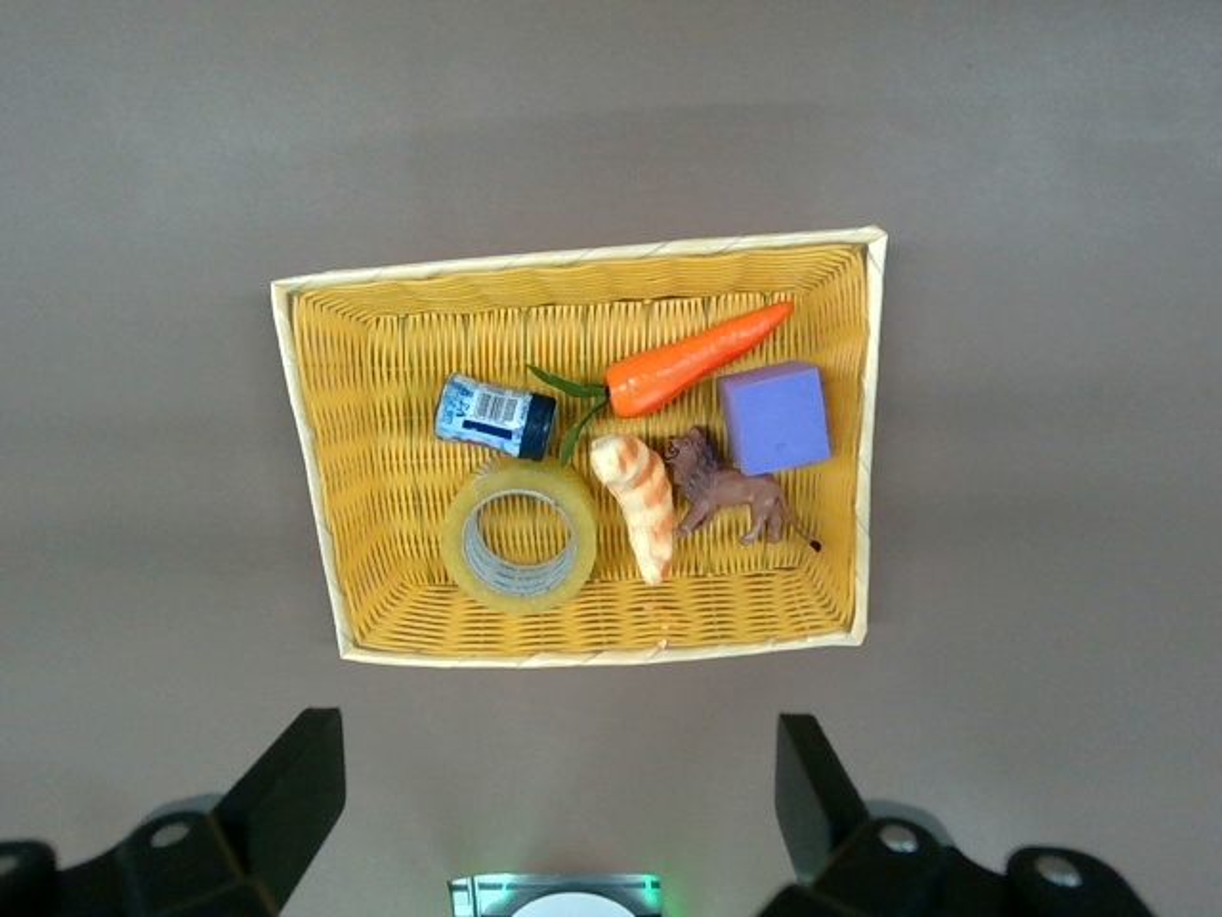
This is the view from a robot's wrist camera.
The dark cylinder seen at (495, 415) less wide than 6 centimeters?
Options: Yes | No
Yes
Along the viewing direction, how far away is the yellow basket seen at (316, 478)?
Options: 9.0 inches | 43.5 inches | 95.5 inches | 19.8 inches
19.8 inches
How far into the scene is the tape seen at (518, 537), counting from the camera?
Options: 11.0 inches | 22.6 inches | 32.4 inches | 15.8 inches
22.6 inches
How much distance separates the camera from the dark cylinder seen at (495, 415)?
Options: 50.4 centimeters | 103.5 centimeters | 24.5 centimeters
50.4 centimeters
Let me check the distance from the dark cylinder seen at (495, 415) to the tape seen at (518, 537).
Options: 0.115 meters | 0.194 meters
0.115 meters
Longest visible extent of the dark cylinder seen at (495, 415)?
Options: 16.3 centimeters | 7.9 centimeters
7.9 centimeters
